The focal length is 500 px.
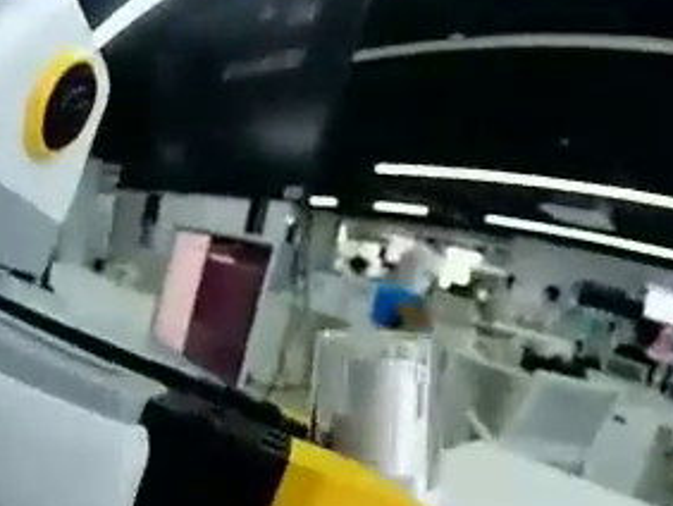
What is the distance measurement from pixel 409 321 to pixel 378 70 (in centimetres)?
225.6

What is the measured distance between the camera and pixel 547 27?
2760 mm

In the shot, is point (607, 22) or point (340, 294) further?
point (340, 294)

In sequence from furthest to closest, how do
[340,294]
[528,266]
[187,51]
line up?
1. [528,266]
2. [340,294]
3. [187,51]

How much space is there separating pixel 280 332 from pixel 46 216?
155.03 inches

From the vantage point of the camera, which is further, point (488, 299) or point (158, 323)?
point (488, 299)

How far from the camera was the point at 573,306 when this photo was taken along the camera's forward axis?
532.0cm

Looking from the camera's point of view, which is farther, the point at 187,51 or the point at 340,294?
the point at 340,294

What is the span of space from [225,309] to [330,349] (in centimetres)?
68.5

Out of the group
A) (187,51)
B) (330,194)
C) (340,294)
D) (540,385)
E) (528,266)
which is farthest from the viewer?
(330,194)

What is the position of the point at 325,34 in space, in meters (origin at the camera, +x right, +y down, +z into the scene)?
(-0.017, -0.282, 0.603)

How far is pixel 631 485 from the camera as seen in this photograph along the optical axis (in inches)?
75.13

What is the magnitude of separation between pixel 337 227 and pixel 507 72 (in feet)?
9.904

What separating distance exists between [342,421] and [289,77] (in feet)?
1.967

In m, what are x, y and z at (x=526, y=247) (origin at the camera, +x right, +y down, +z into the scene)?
(2.250, -0.134, 5.758)

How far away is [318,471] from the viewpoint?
0.202ft

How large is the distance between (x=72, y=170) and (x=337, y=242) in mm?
5955

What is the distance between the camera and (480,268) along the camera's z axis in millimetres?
5869

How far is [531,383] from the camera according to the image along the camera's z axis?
5.483 ft

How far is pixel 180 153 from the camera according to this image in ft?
2.677

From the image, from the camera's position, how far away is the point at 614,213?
503.4 cm

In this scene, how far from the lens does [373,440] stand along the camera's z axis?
9.7 centimetres

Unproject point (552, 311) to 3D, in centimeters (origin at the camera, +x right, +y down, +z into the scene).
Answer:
(249.9, 60.6, 545.3)
